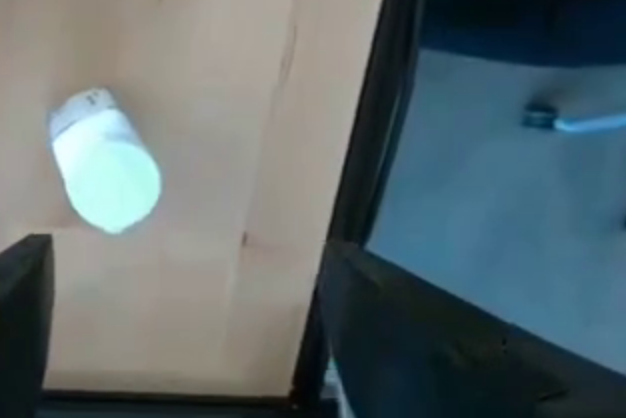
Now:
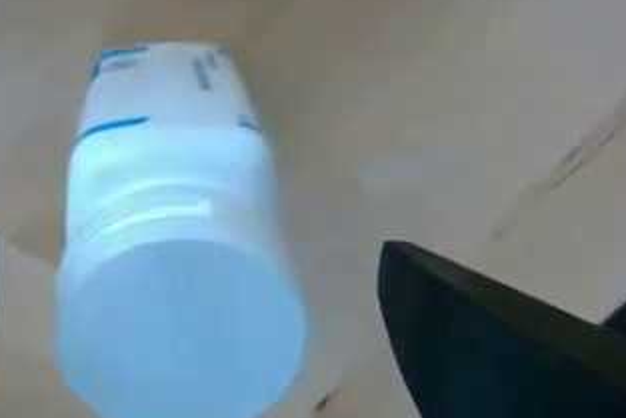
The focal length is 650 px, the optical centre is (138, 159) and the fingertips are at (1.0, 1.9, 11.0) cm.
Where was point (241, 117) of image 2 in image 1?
[110, 105]
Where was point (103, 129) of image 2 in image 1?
[61, 134]
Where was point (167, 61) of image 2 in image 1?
[76, 102]
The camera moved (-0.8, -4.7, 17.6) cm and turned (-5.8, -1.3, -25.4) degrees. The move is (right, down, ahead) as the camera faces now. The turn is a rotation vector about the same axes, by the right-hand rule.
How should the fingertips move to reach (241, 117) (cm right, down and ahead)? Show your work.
Match in image 1: (110, 105)
Lens distortion: small
Without the rotation = (110, 105) rotated by (5.8, 1.3, 25.4) degrees = (165, 36)
Disparity in y = 36 - 117 = -81 px
Pixels from centre = 36 - 159 = -123 px
Depth = (focal length * move down - pixels from centre * move ahead) / disparity = (650 * (-4.7) - (-123) * 17.6) / (-81) = (-3055 - (-2164.8)) / (-81) = -890.2 / (-81) = 11.0 cm
Right of the camera = (x - centre x) * depth / focal length = (241 - 138) * 11.0 / 650 = 1.7 cm
Down from the camera = (y - centre y) * depth / focal length = (117 - 159) * 11.0 / 650 = -0.7 cm
From the fingertips = (right, down, depth) - fingertips = (1.7, -0.7, 11.0) - (1.0, 1.9, 11.0) = (0.7, -2.6, 0.0) cm
Is that point where the fingertips would close? no
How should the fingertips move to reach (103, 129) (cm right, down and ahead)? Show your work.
Match in image 1: (61, 134)
Lens distortion: small
Without the rotation = (61, 134) rotated by (5.8, 1.3, 25.4) degrees = (107, 42)
Disparity in y = 42 - 129 = -87 px
Pixels from centre = 42 - 159 = -117 px
Depth = (focal length * move down - pixels from centre * move ahead) / disparity = (650 * (-4.7) - (-117) * 17.6) / (-87) = (-3055 - (-2059.2)) / (-87) = -995.8 / (-87) = 11.4 cm
Right of the camera = (x - centre x) * depth / focal length = (103 - 138) * 11.4 / 650 = -0.6 cm
Down from the camera = (y - centre y) * depth / focal length = (129 - 159) * 11.4 / 650 = -0.5 cm
From the fingertips = (right, down, depth) - fingertips = (-0.6, -0.5, 11.4) - (1.0, 1.9, 11.0) = (-1.6, -2.4, 0.4) cm
Is that point where the fingertips would close? no
